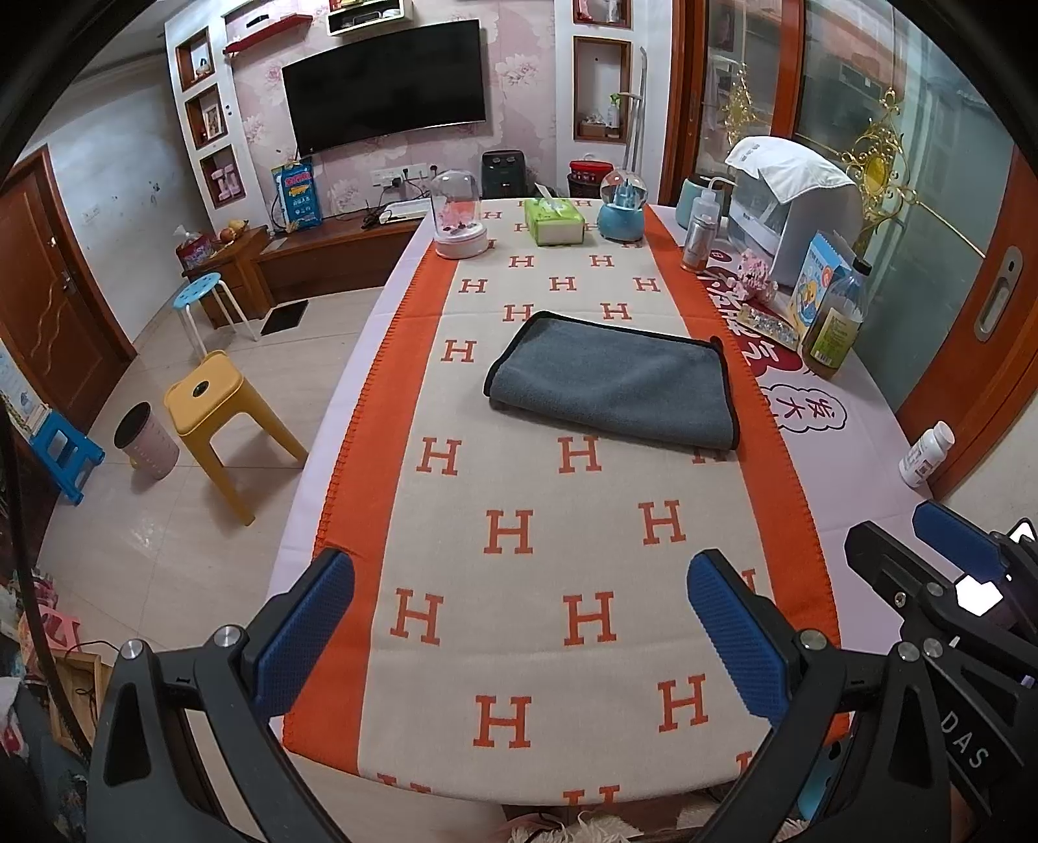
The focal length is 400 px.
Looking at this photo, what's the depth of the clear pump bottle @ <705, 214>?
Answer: 69.5cm
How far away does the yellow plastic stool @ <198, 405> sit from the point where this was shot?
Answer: 93.1cm
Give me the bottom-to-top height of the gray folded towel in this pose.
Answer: 3.1cm
